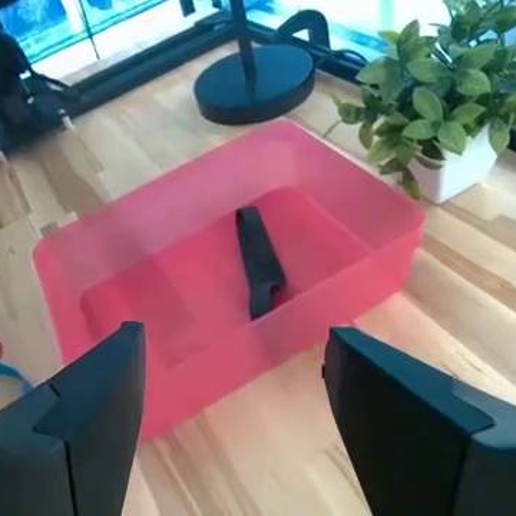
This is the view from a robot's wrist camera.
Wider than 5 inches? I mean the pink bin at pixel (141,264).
Yep

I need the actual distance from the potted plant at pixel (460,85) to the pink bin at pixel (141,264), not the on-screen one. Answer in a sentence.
The direct distance between the potted plant at pixel (460,85) and the pink bin at pixel (141,264) works out to 11.3 inches.

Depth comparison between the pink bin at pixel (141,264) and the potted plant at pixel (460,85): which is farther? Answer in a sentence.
Looking at the pink bin at pixel (141,264) and the potted plant at pixel (460,85), the one further back is the pink bin.

